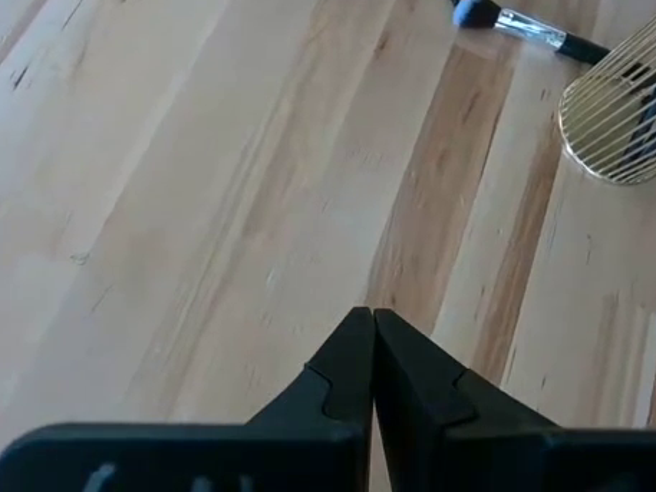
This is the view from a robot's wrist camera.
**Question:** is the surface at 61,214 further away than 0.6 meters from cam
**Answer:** nope

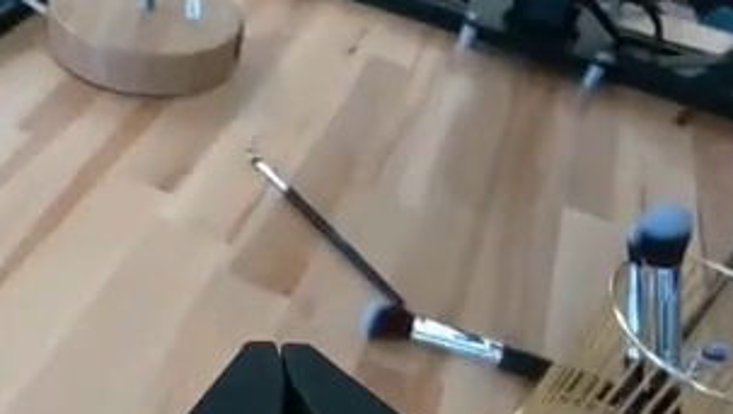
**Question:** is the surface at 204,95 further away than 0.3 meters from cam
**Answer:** yep

